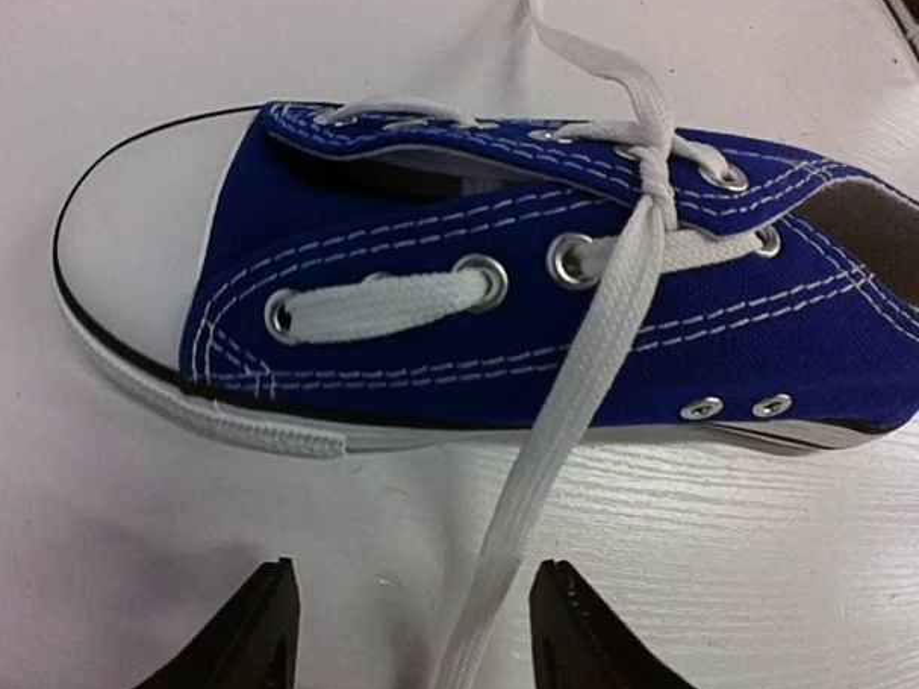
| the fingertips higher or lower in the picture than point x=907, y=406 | lower |
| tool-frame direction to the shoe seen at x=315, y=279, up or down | up |
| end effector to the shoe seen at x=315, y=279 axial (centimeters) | 1.9 |
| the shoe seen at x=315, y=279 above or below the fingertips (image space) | above |
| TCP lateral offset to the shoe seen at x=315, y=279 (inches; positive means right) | -0.7 |
